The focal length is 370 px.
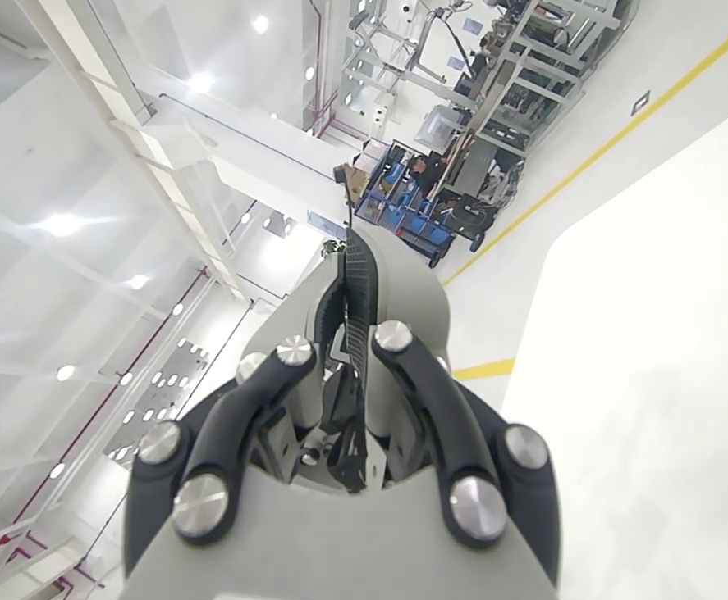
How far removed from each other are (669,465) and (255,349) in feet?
1.280

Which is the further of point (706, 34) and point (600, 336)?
point (706, 34)

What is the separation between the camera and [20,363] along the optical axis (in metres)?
4.318

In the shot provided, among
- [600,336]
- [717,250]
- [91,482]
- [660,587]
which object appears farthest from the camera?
[91,482]

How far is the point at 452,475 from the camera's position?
2.69 inches

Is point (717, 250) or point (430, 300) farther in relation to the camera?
point (717, 250)

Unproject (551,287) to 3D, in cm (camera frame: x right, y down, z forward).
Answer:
(33.0, -2.9, 66.7)

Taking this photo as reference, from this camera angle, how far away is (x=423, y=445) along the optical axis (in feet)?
0.260

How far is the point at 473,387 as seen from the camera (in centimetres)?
253.2

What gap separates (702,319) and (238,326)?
23.497 feet

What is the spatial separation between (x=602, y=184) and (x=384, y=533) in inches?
103.96

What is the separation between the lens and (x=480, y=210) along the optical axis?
3.866 metres

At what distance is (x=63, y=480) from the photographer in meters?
6.000

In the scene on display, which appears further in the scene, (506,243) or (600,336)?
(506,243)

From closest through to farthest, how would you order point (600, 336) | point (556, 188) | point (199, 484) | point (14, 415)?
point (199, 484) < point (600, 336) < point (556, 188) < point (14, 415)

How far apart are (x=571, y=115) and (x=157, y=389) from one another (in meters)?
7.340

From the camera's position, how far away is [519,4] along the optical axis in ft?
10.891

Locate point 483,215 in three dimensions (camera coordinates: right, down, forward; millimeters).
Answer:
(1254, -932, 3853)

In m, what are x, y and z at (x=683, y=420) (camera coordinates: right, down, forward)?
(0.270, 0.098, 0.345)

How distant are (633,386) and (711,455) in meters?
0.103

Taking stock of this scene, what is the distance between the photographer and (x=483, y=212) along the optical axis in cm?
384.8

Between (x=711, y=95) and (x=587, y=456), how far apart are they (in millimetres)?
2134

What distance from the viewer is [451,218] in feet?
13.434
